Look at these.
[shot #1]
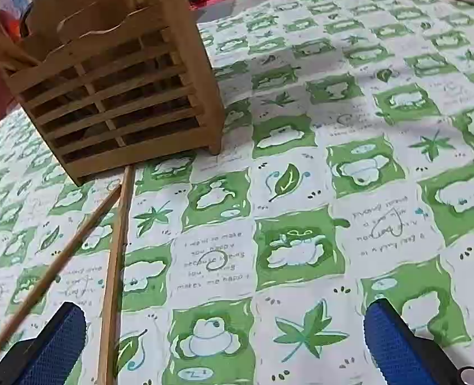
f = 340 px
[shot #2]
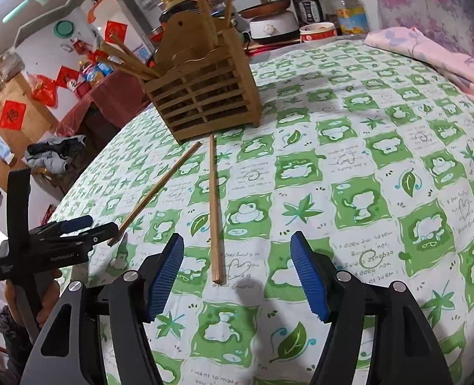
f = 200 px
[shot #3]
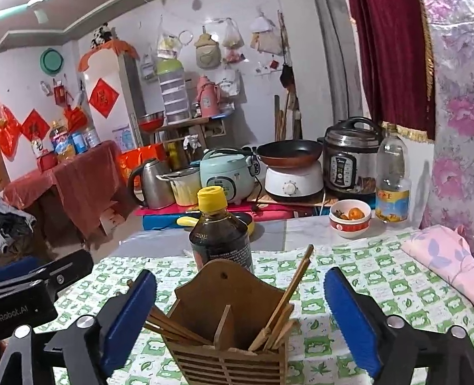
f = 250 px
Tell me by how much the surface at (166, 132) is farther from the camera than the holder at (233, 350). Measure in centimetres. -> roughly 195.4 cm
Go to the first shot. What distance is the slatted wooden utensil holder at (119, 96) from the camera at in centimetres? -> roughly 23.3 cm
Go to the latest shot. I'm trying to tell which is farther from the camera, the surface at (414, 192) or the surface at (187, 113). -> the surface at (187, 113)
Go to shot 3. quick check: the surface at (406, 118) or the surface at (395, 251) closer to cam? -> the surface at (395, 251)
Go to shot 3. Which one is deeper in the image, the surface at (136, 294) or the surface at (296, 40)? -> the surface at (296, 40)
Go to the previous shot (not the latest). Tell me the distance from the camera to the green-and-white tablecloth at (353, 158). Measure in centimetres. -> roughly 16.0 cm
